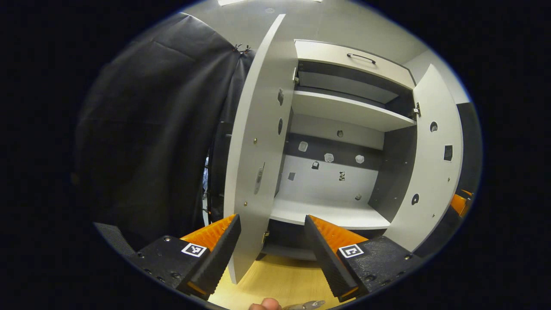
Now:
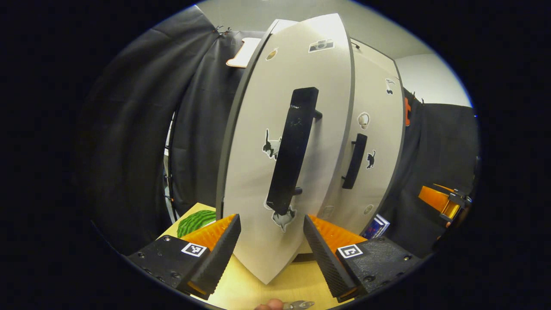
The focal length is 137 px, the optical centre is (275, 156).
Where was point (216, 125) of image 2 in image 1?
hidden
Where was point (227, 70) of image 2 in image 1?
hidden
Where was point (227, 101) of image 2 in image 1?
hidden
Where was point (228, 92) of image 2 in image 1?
hidden
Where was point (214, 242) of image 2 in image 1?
on the gripper
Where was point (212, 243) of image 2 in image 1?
on the gripper
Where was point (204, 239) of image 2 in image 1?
on the gripper
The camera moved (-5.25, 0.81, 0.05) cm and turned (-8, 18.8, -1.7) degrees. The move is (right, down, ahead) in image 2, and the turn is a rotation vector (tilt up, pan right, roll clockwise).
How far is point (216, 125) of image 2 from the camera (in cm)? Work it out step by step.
Same point in image 1: hidden, so can't triangulate
Depth by eye ≈ 67.4 cm
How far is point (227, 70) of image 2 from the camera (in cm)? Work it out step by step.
Same point in image 1: hidden, so can't triangulate
Depth by eye ≈ 62.5 cm
